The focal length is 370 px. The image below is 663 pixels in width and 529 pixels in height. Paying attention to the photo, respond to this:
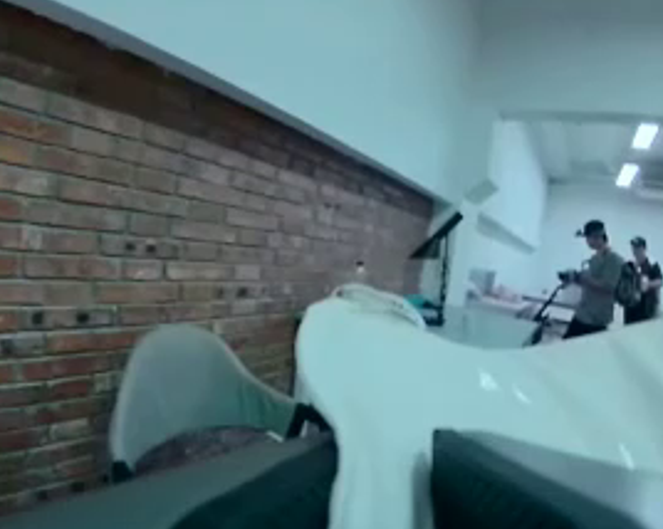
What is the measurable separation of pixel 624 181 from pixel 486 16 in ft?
14.97

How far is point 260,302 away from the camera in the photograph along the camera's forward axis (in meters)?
1.34

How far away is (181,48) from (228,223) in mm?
534

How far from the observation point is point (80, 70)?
28.88 inches

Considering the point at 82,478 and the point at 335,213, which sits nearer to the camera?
the point at 82,478

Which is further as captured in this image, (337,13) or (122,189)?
(337,13)

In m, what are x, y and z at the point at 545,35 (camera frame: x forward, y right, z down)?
(2.020, 1.405, -1.575)

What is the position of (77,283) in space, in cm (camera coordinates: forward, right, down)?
(83.0, -60.8, 4.5)

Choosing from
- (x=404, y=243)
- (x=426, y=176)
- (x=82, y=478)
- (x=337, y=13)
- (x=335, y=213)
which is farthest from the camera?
(x=404, y=243)

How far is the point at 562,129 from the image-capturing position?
4.54 m

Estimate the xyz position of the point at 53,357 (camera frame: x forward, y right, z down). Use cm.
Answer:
(79.6, -66.6, 21.8)

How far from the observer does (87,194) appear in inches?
32.17

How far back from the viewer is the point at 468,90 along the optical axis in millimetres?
2341

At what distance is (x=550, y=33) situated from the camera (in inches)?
78.66

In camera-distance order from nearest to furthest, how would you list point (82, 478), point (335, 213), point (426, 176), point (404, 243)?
point (82, 478)
point (335, 213)
point (426, 176)
point (404, 243)

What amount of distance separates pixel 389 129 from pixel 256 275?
871 millimetres

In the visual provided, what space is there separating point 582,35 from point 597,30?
105mm

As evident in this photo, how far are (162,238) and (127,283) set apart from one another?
5.91 inches

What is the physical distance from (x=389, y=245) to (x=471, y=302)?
113.9cm

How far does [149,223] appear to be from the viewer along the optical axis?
0.96 meters

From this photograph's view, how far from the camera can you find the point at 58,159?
29.39 inches

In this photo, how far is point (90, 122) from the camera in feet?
2.57

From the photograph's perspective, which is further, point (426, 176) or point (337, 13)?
point (426, 176)
